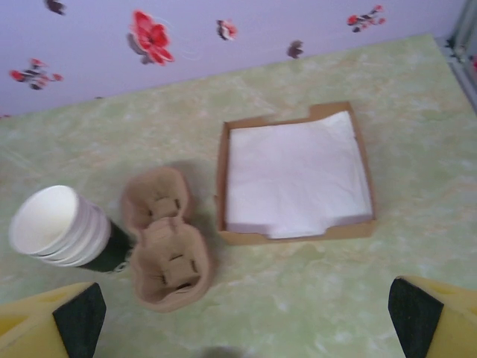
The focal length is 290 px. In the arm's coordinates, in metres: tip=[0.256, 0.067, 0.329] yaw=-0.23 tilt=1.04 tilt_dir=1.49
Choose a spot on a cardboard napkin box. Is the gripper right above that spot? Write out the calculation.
Cardboard napkin box: pixel (363, 229)
Spot straight below the gripper: (311, 348)
Offset right in the picture ≈ 0.087 m
Offset up in the picture ≈ 0.128 m
Picture right, in the arm's axes = (cos(yaw), sin(yaw)) = (cos(-0.23), sin(-0.23)) = (0.974, -0.228)
Picture up, in the arm's axes = (-sin(yaw), cos(yaw)) = (0.228, 0.974)
Move = offset right · picture right + offset up · picture up = 0.087 · (0.974, -0.228) + 0.128 · (0.228, 0.974) = (0.114, 0.105) m
Target = tip + move = (0.256, 0.067) + (0.114, 0.105) = (0.370, 0.172) m
Length of the move = √(0.114² + 0.105²) = 0.155 m
Lined up (within 0.02 m)? 0.155 ≥ 0.02, so no
